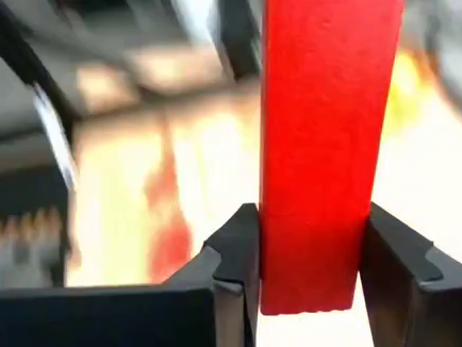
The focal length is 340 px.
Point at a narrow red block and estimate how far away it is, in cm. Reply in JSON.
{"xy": [331, 26], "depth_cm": 7.6}
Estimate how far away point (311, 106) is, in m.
0.081
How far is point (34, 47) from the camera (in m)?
0.528
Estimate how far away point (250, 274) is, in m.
0.071
